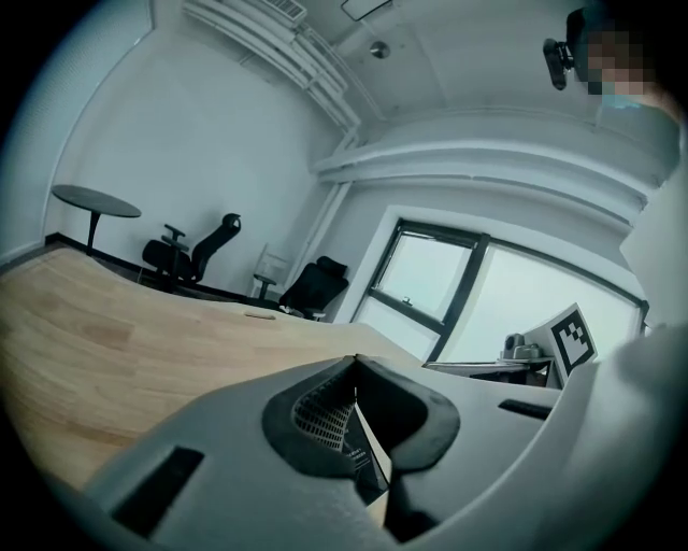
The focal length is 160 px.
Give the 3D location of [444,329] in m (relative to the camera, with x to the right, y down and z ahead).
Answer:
(0.816, 0.463, 1.237)

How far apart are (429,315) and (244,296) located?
222.5 cm

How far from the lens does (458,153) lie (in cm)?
90.3

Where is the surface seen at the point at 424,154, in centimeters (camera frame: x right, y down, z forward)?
(62.6, -101.1, 110.0)

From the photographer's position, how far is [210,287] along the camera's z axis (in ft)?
5.307

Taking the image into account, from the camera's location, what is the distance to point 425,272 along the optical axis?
1534 mm

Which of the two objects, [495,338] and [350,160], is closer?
[495,338]

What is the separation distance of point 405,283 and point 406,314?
1.088ft

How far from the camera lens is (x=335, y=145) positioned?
209.2 cm

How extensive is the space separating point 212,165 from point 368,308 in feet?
7.795

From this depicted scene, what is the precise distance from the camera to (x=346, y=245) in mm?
1885

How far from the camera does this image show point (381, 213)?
5.516 ft

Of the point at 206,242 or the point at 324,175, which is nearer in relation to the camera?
the point at 206,242

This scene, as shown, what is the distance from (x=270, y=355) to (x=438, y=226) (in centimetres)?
173.5

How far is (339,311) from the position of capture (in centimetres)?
167.0

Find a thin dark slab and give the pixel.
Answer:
(363, 452)

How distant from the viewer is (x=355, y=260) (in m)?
1.728

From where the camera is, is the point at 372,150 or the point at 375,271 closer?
the point at 372,150
